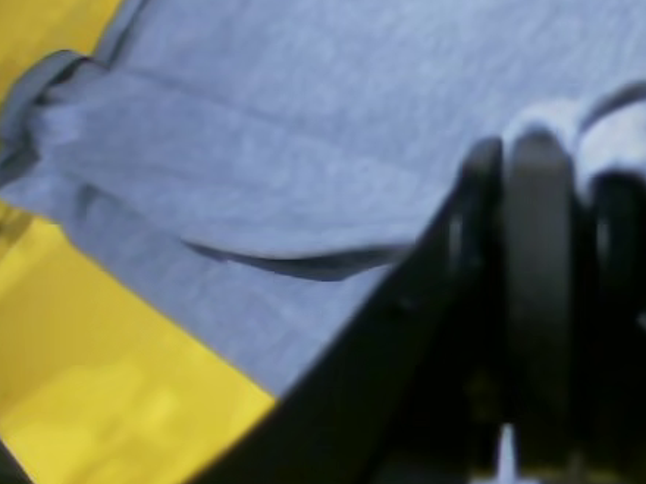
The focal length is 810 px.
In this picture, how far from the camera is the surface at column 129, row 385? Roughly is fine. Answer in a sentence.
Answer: The range from the camera to the surface at column 129, row 385 is 42 centimetres.
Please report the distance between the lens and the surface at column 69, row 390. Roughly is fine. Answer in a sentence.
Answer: In this image, the depth of the surface at column 69, row 390 is roughly 45 centimetres.
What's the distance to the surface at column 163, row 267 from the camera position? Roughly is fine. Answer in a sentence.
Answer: Seen from the camera, the surface at column 163, row 267 lies at a depth of 44 centimetres.
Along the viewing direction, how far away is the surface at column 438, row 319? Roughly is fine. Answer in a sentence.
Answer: The depth of the surface at column 438, row 319 is 8 centimetres.
